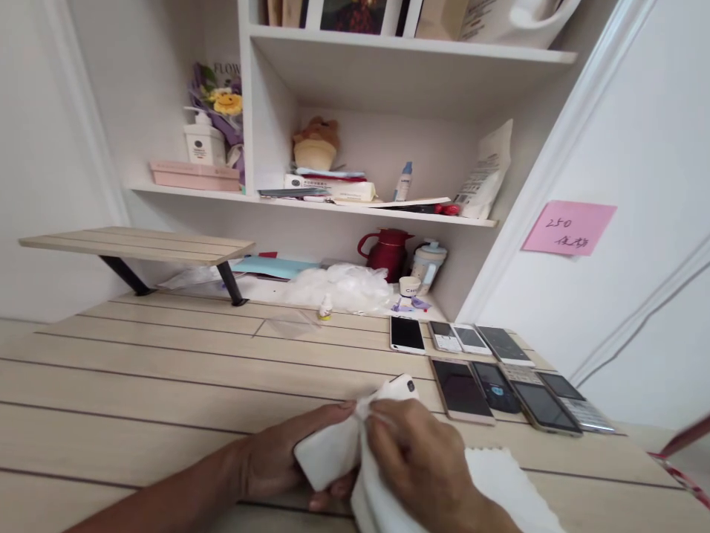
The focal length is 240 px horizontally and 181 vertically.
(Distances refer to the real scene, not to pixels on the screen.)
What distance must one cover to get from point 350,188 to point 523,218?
0.437 meters

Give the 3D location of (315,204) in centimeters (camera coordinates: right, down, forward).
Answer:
(-9.0, -18.7, 52.8)

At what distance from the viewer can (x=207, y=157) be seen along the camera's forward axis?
2.153 ft

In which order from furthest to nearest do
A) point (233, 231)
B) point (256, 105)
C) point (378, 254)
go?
point (233, 231), point (378, 254), point (256, 105)

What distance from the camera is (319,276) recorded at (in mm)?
724

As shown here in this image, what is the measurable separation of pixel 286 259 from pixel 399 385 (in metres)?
0.808

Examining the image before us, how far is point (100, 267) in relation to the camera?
2.308 ft

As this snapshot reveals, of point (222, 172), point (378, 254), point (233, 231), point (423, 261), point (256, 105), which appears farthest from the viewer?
point (233, 231)

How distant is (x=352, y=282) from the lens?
0.698 m

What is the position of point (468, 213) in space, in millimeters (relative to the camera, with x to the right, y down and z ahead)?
(256, -160, 540)

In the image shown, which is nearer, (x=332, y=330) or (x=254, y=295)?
(x=332, y=330)

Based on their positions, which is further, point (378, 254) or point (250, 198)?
point (378, 254)

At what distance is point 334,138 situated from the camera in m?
0.691

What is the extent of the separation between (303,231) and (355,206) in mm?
436

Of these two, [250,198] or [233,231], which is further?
[233,231]

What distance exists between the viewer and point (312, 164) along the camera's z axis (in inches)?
26.70

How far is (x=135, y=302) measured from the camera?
1.837 feet

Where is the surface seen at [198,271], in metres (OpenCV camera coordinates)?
(-0.478, 0.019, 0.702)

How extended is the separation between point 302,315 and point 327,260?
1.342ft

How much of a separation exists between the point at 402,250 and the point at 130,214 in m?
0.762

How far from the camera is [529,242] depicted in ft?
1.705

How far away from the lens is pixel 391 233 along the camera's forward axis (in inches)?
31.81

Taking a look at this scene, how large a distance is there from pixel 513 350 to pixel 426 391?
0.884 feet
